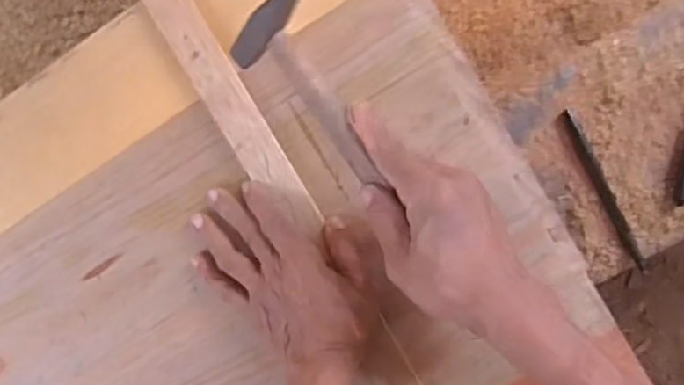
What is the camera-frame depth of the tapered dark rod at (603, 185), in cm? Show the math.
Opposite edges: (562, 110), (643, 273)
Real size across the line of sight ≈ 15.3 cm
Apparent size = sqrt((643 - 562)^2 + (273 - 110)^2) = 182 px
Focal length ≈ 660 px
Depth = focal length * real size / apparent size = 660 * 15.3 / 182 = 55.5 cm
